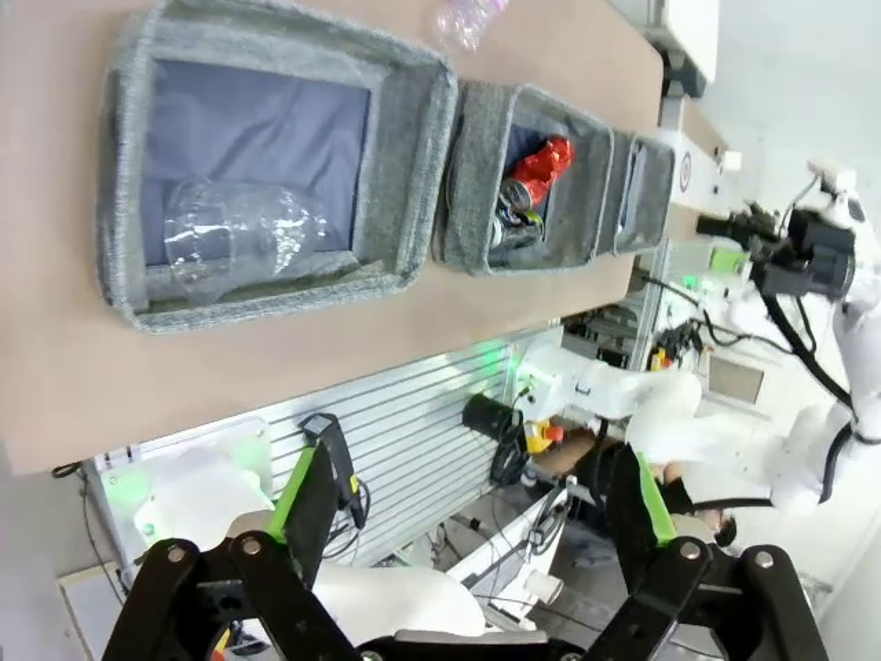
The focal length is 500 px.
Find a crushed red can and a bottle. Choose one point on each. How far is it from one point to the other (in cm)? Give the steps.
Crushed red can: pixel (525, 189), depth: about 60.1 cm
Bottle: pixel (463, 21), depth: about 44.3 cm
Offset across the image: about 16.1 cm
Depth offset = 60.1 - 44.3 = 15.8 cm
Distance = sqrt(offset across the image^2 + depth offset^2) = sqrt(16.1^2 + 15.8^2) = 22.6 cm
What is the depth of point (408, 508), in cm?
97.5
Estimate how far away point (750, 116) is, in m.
2.848
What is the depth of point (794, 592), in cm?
7.6
